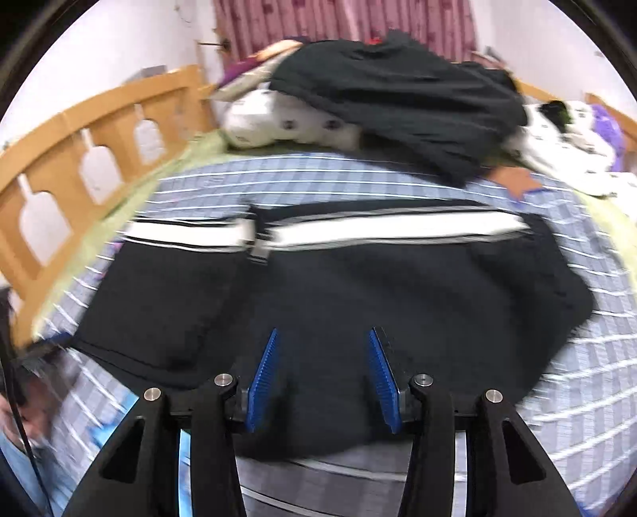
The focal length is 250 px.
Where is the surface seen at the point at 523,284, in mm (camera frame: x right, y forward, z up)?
(195, 178, -13)

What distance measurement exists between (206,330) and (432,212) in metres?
0.271

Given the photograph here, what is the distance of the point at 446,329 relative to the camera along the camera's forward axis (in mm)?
180

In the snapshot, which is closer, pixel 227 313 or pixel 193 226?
pixel 227 313

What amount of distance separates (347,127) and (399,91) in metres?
0.162

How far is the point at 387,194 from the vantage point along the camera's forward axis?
14.05 inches

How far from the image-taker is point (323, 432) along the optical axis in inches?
5.63

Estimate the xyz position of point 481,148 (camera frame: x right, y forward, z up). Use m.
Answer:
(0.275, 0.320, 0.212)

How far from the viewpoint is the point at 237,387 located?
0.244 ft

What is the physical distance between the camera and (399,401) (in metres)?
0.070

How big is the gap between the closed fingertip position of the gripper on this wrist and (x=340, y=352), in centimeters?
5.5

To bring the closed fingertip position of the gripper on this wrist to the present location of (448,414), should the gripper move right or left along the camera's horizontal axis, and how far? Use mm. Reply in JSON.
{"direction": "right", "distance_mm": 37}

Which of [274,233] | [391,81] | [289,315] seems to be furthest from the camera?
[391,81]

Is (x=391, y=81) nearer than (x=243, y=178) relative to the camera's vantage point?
Yes

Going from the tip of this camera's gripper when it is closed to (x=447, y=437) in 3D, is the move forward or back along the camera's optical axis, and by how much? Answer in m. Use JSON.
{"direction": "back", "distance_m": 0.079}

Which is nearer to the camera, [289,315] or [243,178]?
[289,315]

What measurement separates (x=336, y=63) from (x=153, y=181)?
2.075 ft

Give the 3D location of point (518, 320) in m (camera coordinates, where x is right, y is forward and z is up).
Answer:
(0.179, 0.168, -0.046)

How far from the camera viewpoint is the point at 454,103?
0.309 m

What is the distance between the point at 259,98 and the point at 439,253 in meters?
0.550

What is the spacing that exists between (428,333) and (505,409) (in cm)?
12.8

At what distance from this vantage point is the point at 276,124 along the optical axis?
19.20 inches

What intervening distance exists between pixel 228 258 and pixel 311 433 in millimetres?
200

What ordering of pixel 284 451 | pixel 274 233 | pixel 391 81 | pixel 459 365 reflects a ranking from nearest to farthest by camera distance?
1. pixel 284 451
2. pixel 459 365
3. pixel 274 233
4. pixel 391 81

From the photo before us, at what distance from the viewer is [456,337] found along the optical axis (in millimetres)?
174

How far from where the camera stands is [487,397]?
6.2cm

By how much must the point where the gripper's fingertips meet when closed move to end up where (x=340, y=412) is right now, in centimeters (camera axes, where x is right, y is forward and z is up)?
(1.1, 2.3, -6.3)
